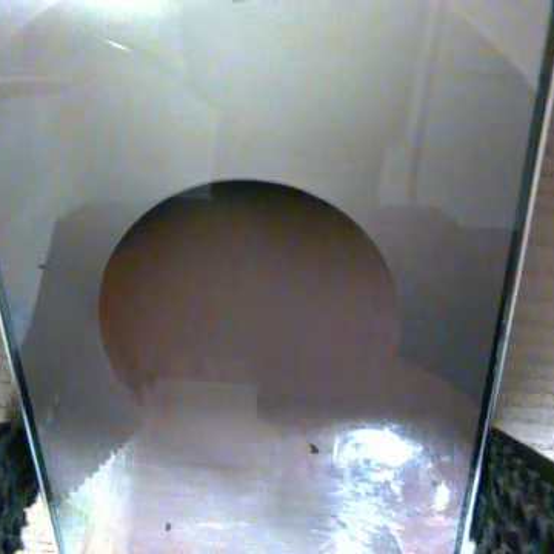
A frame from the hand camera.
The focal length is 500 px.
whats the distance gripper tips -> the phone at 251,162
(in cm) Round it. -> The gap is 6 cm.
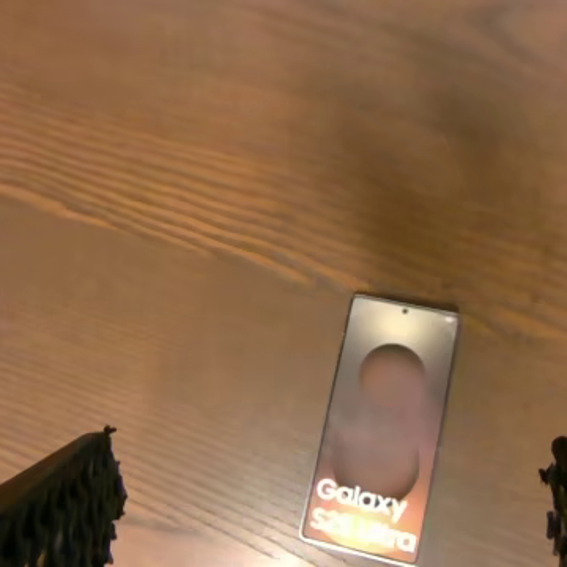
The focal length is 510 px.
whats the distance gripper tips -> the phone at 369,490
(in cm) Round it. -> The gap is 26 cm.
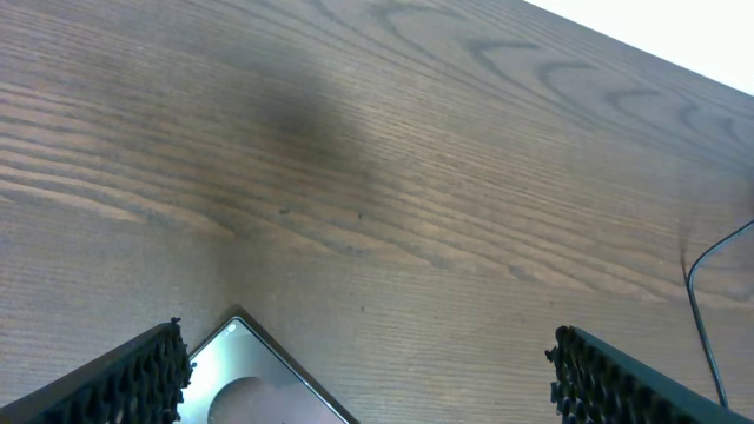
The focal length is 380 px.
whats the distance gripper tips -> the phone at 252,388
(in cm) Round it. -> The gap is 20 cm.
